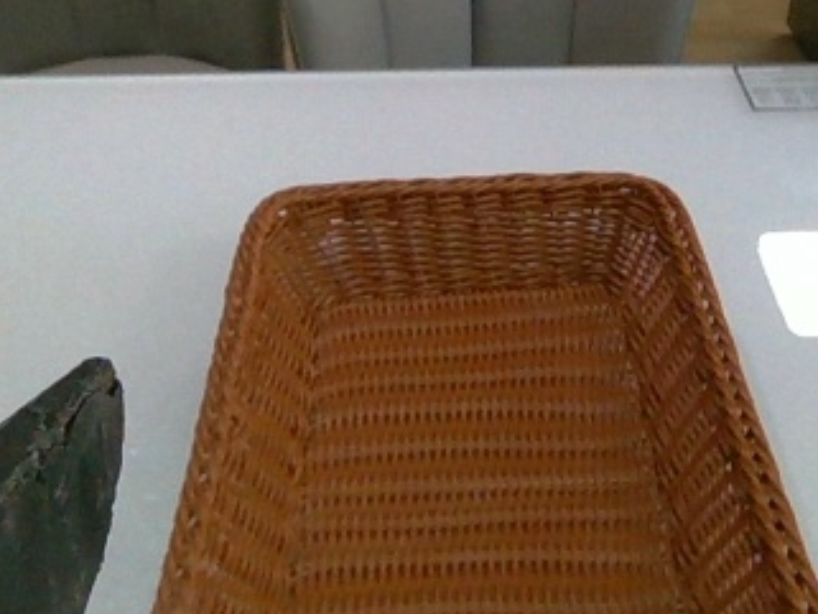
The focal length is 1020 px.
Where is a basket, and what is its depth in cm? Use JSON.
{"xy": [485, 515], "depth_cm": 47.1}
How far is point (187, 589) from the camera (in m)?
0.383
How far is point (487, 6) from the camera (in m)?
1.154
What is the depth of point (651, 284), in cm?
56.7
